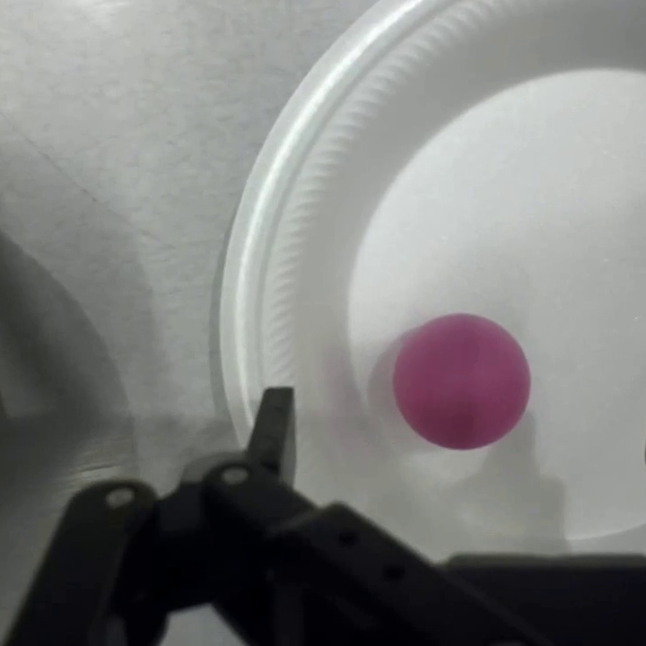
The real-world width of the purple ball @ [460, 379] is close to 4cm.
